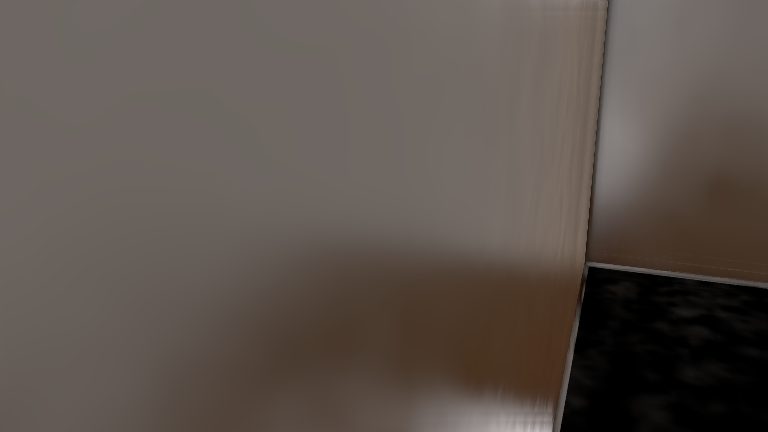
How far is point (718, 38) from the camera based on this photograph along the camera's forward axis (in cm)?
103.5

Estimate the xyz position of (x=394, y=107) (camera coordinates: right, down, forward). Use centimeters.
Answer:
(0.2, -2.5, 12.7)

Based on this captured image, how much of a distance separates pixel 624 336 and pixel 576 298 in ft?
0.374

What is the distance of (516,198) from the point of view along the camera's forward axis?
299 mm

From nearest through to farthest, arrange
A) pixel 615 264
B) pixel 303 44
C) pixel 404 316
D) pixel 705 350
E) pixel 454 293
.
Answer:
pixel 303 44 < pixel 404 316 < pixel 454 293 < pixel 705 350 < pixel 615 264

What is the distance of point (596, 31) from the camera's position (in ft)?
2.701

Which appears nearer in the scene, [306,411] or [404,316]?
[306,411]

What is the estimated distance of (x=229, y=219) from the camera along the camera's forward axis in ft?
0.250

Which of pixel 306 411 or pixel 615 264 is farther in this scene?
pixel 615 264

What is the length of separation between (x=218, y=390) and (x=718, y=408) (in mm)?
930

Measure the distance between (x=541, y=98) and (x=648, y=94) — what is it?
2.920 ft

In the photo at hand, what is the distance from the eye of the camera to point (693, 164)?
1.122 m

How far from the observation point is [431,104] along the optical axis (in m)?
0.152

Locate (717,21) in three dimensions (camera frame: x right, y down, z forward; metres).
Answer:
(0.617, -0.360, 1.026)

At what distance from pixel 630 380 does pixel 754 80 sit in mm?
614

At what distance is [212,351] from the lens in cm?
7.6

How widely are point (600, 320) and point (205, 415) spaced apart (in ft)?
3.539

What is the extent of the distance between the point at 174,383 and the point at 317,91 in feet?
0.169

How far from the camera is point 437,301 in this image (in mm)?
176

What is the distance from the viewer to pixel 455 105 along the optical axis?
6.82 inches

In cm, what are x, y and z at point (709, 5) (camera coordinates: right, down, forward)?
(60.0, -38.8, 102.3)

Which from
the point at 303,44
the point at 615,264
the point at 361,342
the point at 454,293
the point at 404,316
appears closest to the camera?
the point at 303,44

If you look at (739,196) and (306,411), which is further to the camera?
(739,196)
